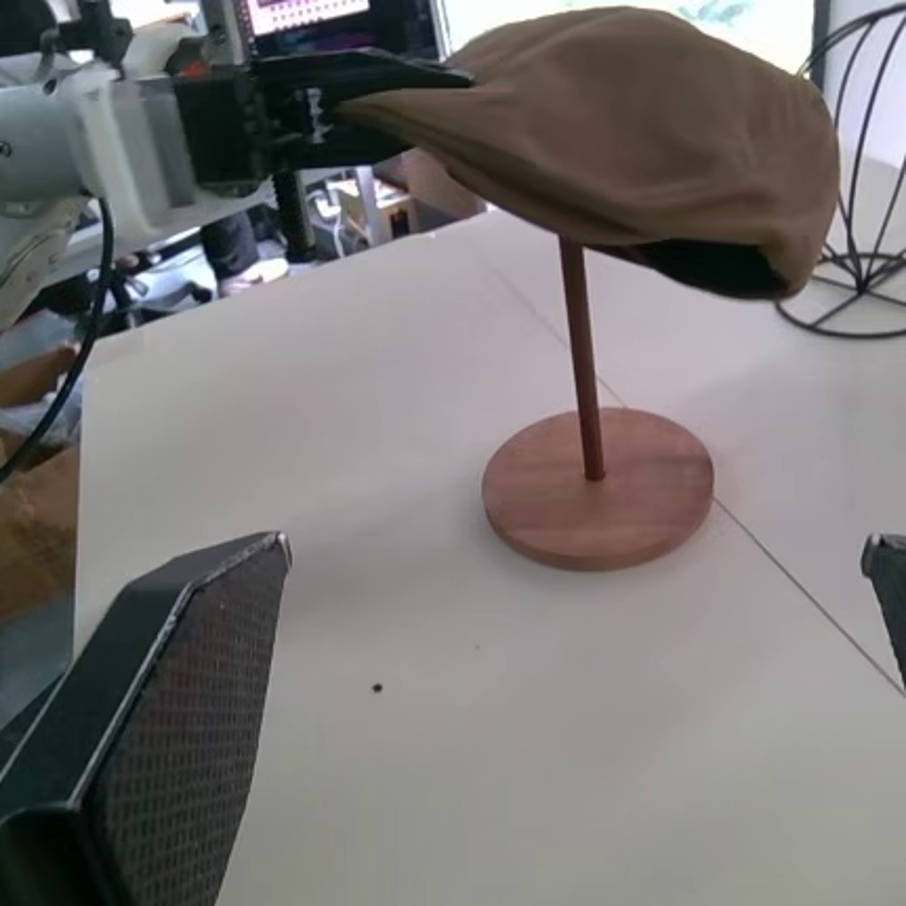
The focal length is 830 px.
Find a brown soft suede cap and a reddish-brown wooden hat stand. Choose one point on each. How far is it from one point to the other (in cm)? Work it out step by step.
Brown soft suede cap: at (625, 131), depth: about 34.0 cm
Reddish-brown wooden hat stand: at (598, 488), depth: about 51.9 cm
Offset in the image plane: about 14.6 cm
Depth offset = 51.9 - 34.0 = 17.9 cm
Total distance = sqrt(offset in the image plane^2 + depth offset^2) = sqrt(14.6^2 + 17.9^2) = 23.1 cm
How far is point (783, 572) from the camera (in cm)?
45.0
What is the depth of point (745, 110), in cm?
35.2
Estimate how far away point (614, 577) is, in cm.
47.1
